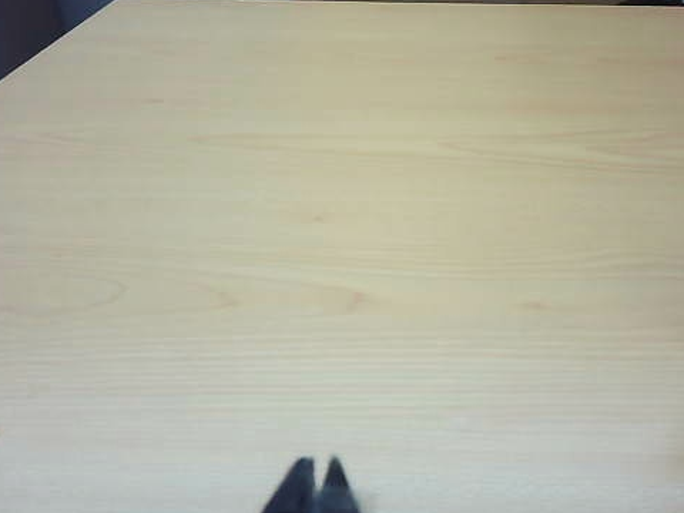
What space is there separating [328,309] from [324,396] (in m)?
0.059

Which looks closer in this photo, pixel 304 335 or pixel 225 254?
pixel 304 335

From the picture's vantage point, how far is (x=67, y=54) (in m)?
0.681

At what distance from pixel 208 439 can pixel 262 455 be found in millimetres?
25

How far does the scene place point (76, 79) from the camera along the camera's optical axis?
62.1 centimetres

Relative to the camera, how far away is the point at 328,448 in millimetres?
272

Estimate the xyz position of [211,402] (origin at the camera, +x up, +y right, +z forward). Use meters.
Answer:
(-0.064, -0.057, 0.294)

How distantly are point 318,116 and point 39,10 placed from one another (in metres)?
1.554

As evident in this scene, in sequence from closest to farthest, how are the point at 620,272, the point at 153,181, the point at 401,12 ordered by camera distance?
the point at 620,272 → the point at 153,181 → the point at 401,12

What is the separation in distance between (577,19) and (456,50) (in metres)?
0.191

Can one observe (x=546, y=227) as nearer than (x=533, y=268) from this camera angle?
No

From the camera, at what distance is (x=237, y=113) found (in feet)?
1.802

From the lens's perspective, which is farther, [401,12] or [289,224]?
[401,12]

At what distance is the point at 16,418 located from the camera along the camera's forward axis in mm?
292

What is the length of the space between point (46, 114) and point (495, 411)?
45.6 cm

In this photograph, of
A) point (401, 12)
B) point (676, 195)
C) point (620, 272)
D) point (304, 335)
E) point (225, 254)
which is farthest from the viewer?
point (401, 12)

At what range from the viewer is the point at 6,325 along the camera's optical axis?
341 millimetres

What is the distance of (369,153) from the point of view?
48.4cm

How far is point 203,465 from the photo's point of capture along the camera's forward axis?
0.268 metres

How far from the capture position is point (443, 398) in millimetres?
290

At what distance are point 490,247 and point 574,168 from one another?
124mm

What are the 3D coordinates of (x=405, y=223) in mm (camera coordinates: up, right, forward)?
(21, 40, 405)

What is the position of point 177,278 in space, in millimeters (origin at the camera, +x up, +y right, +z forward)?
(-12, -91, 368)
